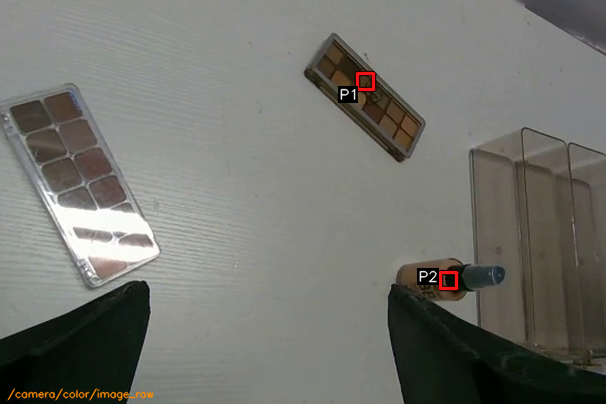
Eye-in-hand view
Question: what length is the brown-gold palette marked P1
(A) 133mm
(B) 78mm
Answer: (A) 133mm

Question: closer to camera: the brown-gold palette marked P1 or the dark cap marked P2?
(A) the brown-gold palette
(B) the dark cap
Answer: (B) the dark cap

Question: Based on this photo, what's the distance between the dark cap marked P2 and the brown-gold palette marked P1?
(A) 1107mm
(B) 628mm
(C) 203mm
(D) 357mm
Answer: (C) 203mm

